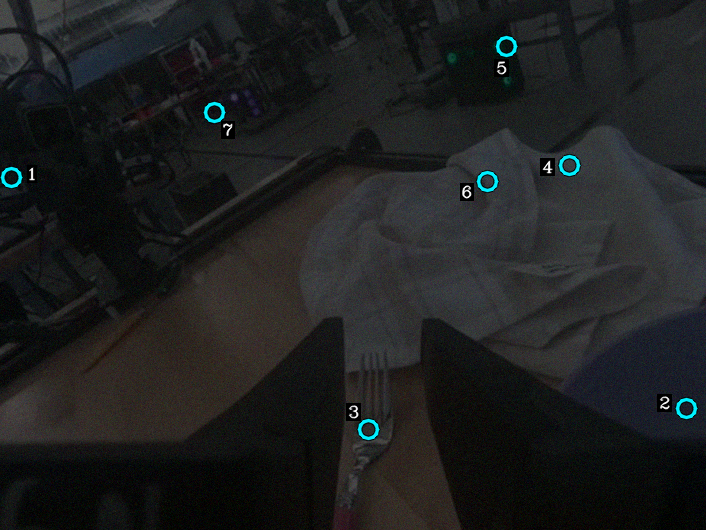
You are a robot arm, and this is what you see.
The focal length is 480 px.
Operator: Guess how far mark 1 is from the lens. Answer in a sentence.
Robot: Along the camera's viewing axis, mark 1 is 47.9 cm out.
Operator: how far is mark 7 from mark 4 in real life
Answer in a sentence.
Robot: Mark 7 lies at a distance from mark 4 of about 504.2 cm.
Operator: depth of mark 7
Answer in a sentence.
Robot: In camera coordinates, mark 7 has a depth of 494.9 cm.
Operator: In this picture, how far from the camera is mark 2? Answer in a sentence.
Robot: Looking through the camera, mark 2 is about 18.7 cm away.
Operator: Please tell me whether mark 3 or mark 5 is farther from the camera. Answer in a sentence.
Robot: Ranking mark 3 and mark 5 by depth, the farther comes out as mark 5.
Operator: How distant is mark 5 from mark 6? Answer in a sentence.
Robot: The vector from mark 6 to mark 5 has a length of 327.1 cm.
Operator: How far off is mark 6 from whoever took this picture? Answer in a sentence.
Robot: In camera coordinates, mark 6 has a depth of 42.1 cm.
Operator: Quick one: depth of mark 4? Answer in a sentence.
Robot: Mark 4 appears at a camera distance of 42.5 cm.
